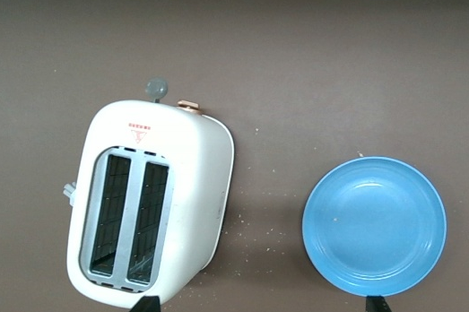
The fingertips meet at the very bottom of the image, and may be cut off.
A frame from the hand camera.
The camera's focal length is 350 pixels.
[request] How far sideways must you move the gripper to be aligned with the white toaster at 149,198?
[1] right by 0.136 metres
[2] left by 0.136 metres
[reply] [2] left by 0.136 metres
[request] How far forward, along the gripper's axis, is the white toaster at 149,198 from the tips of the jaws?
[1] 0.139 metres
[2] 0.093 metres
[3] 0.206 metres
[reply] [3] 0.206 metres
